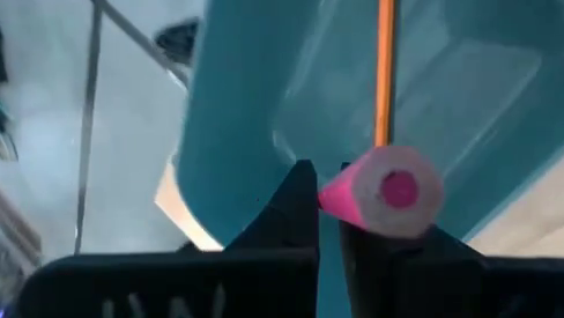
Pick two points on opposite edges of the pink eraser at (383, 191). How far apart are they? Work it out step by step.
Real size ≈ 1.5 cm
Edge pixels: (365, 229), (406, 147)
Size in the image = √((406 − 365)² + (229 − 147)²) = 92 px
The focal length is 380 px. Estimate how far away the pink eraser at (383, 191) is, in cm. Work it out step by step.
Distance from the camera = focal length × real size ÷ size in the image = 380 × 1.5 ÷ 92 = 6.2 cm
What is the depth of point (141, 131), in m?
1.993
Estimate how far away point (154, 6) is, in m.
1.555
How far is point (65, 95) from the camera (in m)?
2.294
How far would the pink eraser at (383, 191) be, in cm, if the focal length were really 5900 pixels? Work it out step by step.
Distance from the camera = focal length × real size ÷ size in the image = 5900 × 1.5 ÷ 92 = 96.2 cm
